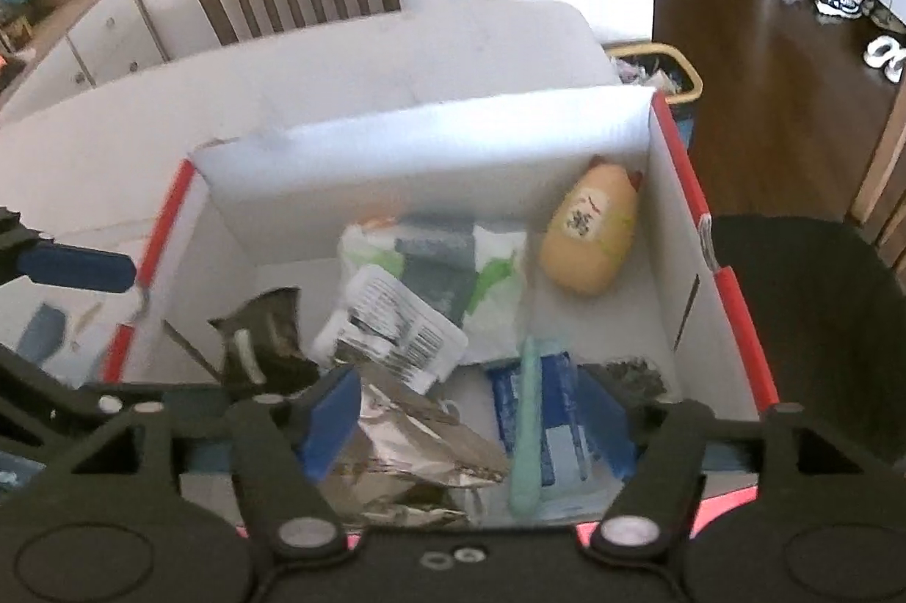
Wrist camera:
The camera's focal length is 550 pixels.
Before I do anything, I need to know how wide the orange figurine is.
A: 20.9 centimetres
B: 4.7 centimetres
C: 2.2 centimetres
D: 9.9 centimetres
B: 4.7 centimetres
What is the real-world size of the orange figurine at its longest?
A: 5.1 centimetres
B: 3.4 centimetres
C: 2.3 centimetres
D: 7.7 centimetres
D: 7.7 centimetres
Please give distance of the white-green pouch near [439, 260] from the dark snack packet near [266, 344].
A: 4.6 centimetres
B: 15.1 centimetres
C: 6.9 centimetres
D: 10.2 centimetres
D: 10.2 centimetres
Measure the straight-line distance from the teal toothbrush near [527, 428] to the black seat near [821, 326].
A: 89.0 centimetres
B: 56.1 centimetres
B: 56.1 centimetres
